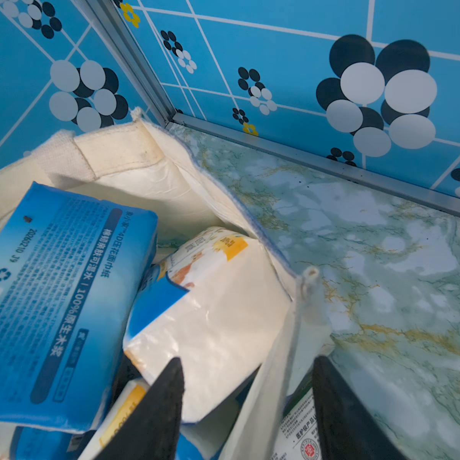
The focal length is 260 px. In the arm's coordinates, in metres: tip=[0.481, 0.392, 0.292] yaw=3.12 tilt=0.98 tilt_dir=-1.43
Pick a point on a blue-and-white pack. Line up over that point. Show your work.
Blue-and-white pack: pixel (18, 361)
Where the gripper would land: (250, 372)
Error right in the picture ~ -0.123 m
Error up in the picture ~ 0.003 m
Picture right, in the arm's axes = (cos(yaw), sin(yaw)) = (cos(3.12), sin(3.12)) = (-1.000, 0.022)
Picture up, in the arm's axes = (-sin(yaw), cos(yaw)) = (-0.022, -1.000)
Move = error right * picture right + error up * picture up = -0.123 * (-1.000, 0.022) + 0.003 * (-0.022, -1.000) = (0.123, -0.006) m
Target = tip + move = (0.481, 0.392) + (0.123, -0.006) = (0.604, 0.386) m
Distance to move = sqrt(0.123**2 + (-0.006)**2) = 0.123 m
Lined up already (within 0.02 m)? 0.123 >= 0.02, so no
